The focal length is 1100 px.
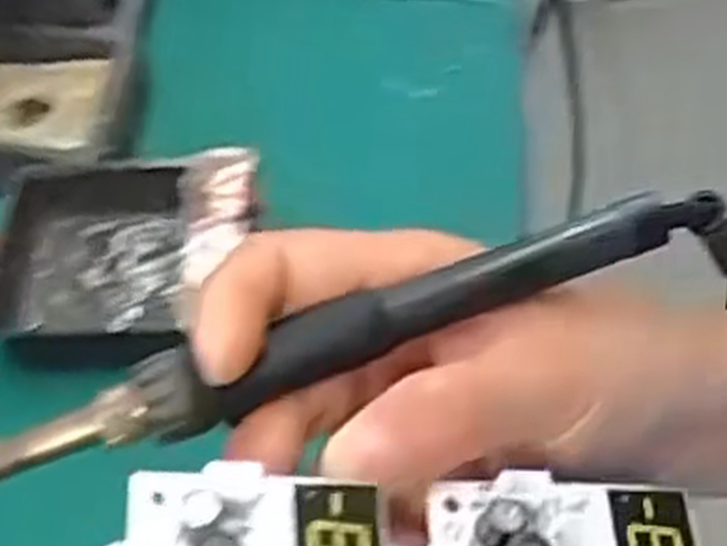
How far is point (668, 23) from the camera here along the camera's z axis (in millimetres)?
1498

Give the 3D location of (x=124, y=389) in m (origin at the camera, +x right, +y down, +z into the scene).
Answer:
(-0.052, 0.025, 0.235)

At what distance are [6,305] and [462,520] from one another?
0.744ft

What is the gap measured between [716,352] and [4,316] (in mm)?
245

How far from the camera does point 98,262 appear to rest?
418 millimetres

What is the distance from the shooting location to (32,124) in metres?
0.44

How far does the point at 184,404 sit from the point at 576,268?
3.62 inches

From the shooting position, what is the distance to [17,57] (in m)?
0.46

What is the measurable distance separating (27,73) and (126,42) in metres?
0.04

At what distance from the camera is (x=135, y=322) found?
1.302 ft

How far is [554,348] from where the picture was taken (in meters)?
0.24

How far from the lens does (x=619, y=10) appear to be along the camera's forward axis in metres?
1.52

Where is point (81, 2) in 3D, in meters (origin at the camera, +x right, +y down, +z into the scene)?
(-0.115, -0.109, 0.451)

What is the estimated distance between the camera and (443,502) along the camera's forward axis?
0.23 metres

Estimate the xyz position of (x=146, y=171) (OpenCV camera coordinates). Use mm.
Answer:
(-82, -38, 413)

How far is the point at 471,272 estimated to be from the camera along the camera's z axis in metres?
0.24
